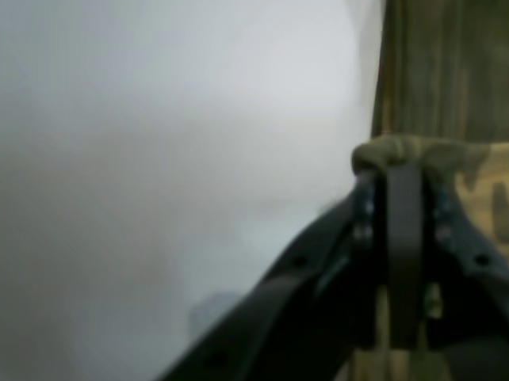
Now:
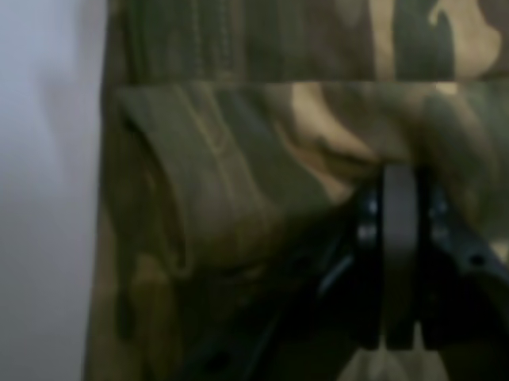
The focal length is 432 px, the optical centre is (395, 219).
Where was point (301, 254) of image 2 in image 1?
on the gripper
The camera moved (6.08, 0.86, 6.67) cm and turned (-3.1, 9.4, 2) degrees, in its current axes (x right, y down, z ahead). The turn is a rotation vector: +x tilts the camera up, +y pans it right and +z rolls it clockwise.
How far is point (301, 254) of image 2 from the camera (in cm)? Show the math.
Match in image 1: it moves with the camera, so can't triangulate
Depth ≈ 8.8 cm
